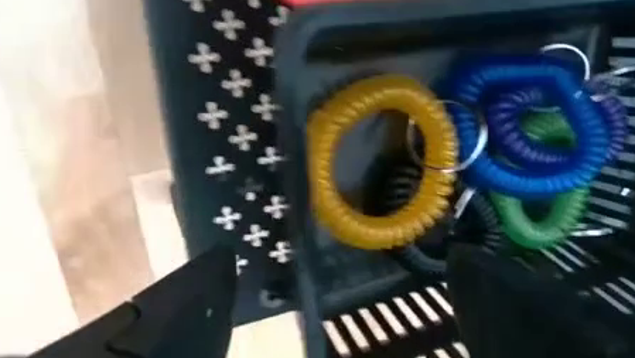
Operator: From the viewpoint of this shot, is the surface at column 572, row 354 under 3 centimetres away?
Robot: Nope
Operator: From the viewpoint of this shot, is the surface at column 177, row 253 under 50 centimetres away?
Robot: Yep
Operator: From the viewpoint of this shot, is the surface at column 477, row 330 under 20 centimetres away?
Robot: Yep
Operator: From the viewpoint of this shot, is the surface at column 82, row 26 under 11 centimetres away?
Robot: Nope
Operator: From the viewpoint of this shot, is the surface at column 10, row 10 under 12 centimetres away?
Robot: Nope
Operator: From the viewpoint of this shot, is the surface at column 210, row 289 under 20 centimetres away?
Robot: Yep
